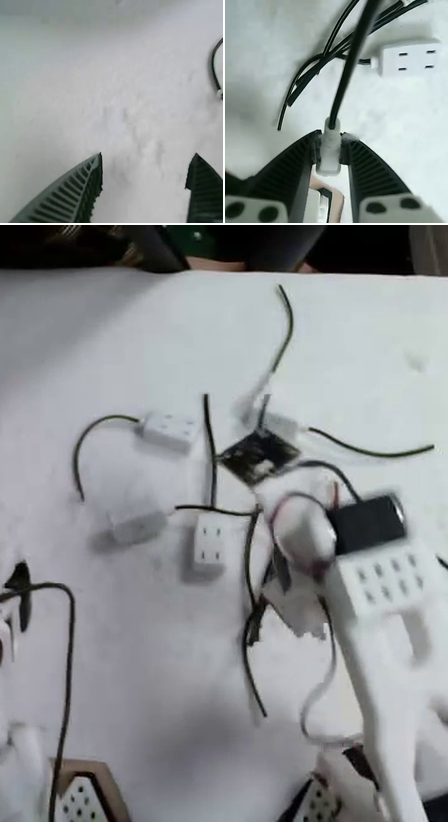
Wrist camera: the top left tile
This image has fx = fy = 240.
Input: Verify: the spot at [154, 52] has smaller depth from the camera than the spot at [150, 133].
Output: no
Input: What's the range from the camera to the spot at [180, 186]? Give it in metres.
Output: 0.170 m
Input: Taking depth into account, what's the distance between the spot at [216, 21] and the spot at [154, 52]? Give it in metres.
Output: 0.066 m
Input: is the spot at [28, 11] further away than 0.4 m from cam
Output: no
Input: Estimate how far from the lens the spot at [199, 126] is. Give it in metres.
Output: 0.187 m
